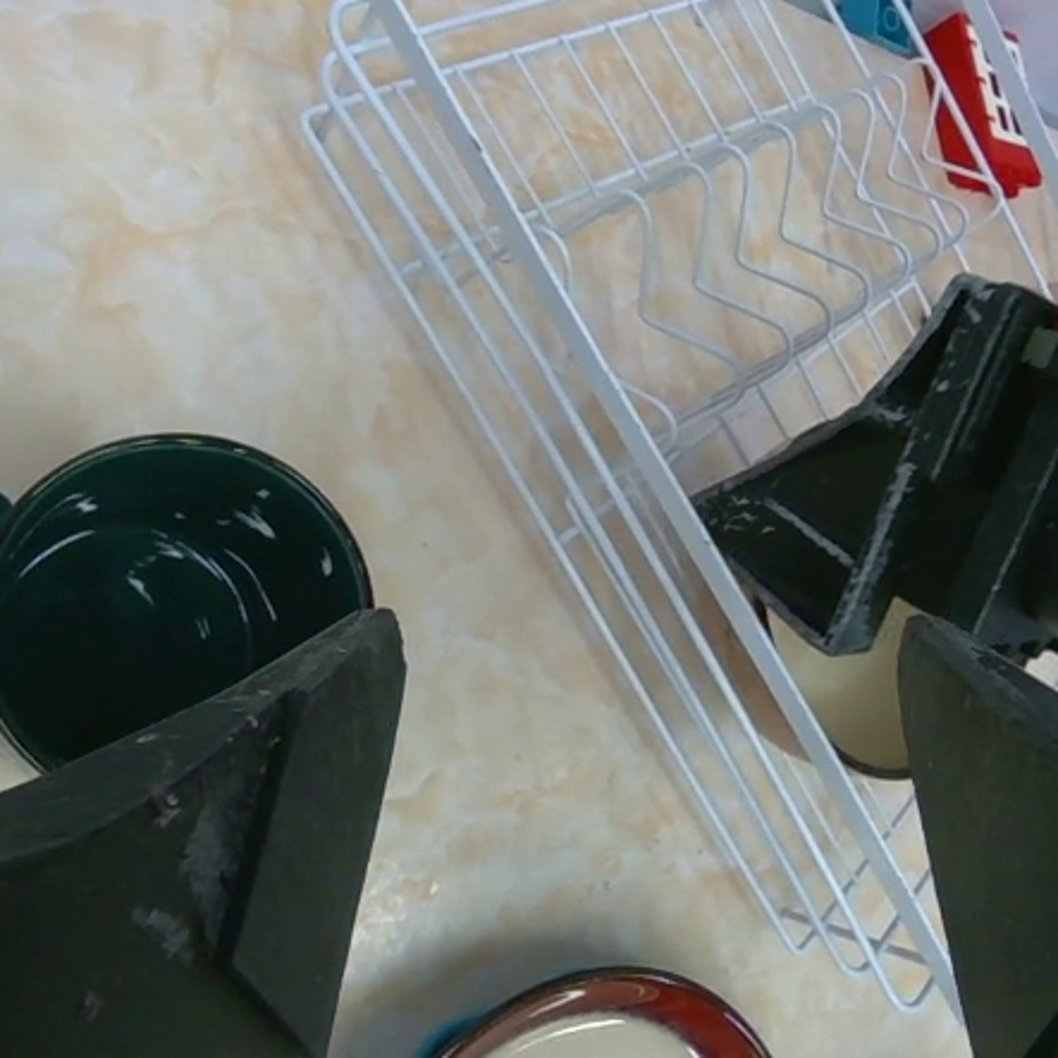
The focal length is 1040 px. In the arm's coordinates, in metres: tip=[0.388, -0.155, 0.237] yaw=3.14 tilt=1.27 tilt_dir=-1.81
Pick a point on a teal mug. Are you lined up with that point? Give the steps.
Teal mug: at (165, 567)
Going straight down, the gripper lands at: (220, 753)
Gap right in the picture ≈ -0.026 m
Gap up in the picture ≈ 0.052 m
Picture right, in the arm's axes = (cos(yaw), sin(yaw)) = (cos(3.14), sin(3.14)) = (-1.000, 0.002)
Picture up, in the arm's axes = (-sin(yaw), cos(yaw)) = (-0.002, -1.000)
Move = gap right × picture right + gap up × picture up = -0.026 × (-1.000, 0.002) + 0.052 × (-0.002, -1.000) = (0.026, -0.052) m
Target = tip + move = (0.388, -0.155) + (0.026, -0.052) = (0.414, -0.207) m
Distance to move = √(0.026² + (-0.052)²) = 0.058 m
Lined up (within 0.02 m)? 0.058 ≥ 0.02, so no
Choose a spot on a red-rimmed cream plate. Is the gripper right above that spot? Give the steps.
Red-rimmed cream plate: at (622, 1023)
Going straight down, the gripper lands at: (220, 753)
Gap right in the picture ≈ 0.135 m
Gap up in the picture ≈ -0.084 m
Picture right, in the arm's axes = (cos(yaw), sin(yaw)) = (cos(3.14), sin(3.14)) = (-1.000, 0.002)
Picture up, in the arm's axes = (-sin(yaw), cos(yaw)) = (-0.002, -1.000)
Move = gap right × picture right + gap up × picture up = 0.135 × (-1.000, 0.002) + (-0.084) × (-0.002, -1.000) = (-0.135, 0.084) m
Target = tip + move = (0.388, -0.155) + (-0.135, 0.084) = (0.253, -0.071) m
Distance to move = √((-0.135)² + 0.084²) = 0.159 m
Lined up (within 0.02 m)? 0.159 ≥ 0.02, so no
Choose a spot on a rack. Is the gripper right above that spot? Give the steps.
Rack: at (629, 156)
Going straight down, the gripper lands at: (220, 753)
Gap right in the picture ≈ 0.142 m
Gap up in the picture ≈ 0.272 m
Picture right, in the arm's axes = (cos(yaw), sin(yaw)) = (cos(3.14), sin(3.14)) = (-1.000, 0.002)
Picture up, in the arm's axes = (-sin(yaw), cos(yaw)) = (-0.002, -1.000)
Move = gap right × picture right + gap up × picture up = 0.142 × (-1.000, 0.002) + 0.272 × (-0.002, -1.000) = (-0.143, -0.272) m
Target = tip + move = (0.388, -0.155) + (-0.143, -0.272) = (0.245, -0.427) m
Distance to move = √((-0.143)² + (-0.272)²) = 0.307 m
Lined up (within 0.02 m)? 0.307 ≥ 0.02, so no
